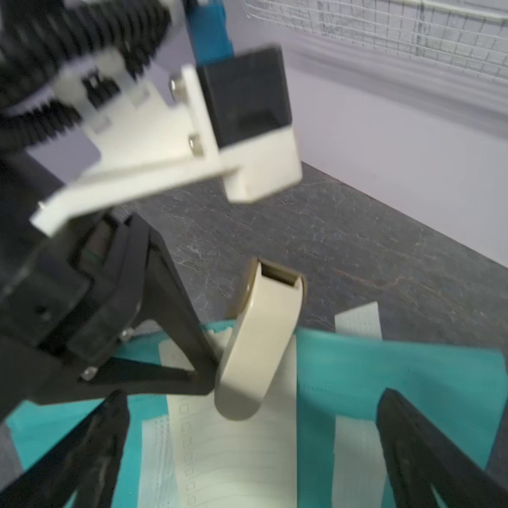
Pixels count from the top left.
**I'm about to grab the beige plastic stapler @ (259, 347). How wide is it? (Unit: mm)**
~25mm

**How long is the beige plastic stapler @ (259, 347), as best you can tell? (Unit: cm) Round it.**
~7cm

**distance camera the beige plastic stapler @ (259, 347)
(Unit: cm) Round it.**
~13cm

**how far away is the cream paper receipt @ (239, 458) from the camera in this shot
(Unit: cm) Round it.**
~14cm

